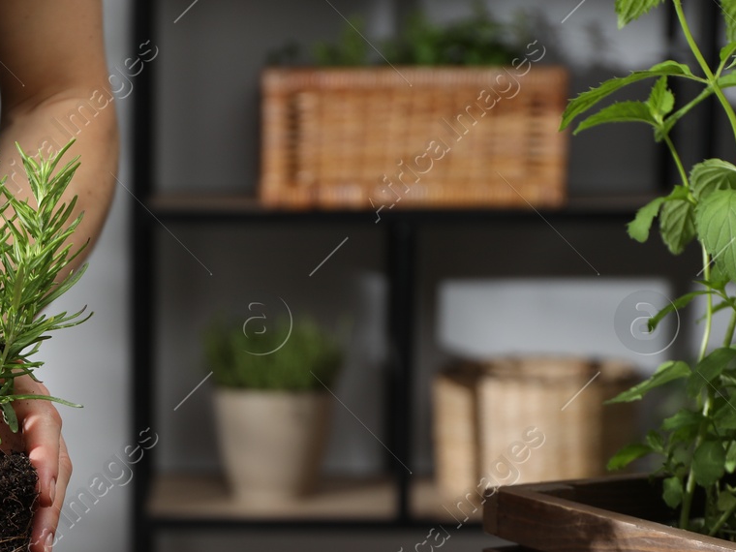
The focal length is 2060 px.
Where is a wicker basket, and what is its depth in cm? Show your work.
Position in the image: (412, 137)
Opposite edges: (263, 137), (567, 137)
Apparent size = 567 - 263 = 304 px
Real size ≈ 32.0 cm
Depth = focal length × real size / apparent size = 2060 × 32.0 / 304 = 216.8 cm
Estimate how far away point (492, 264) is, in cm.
247.0
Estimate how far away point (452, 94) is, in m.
2.13
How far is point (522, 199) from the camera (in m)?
2.19
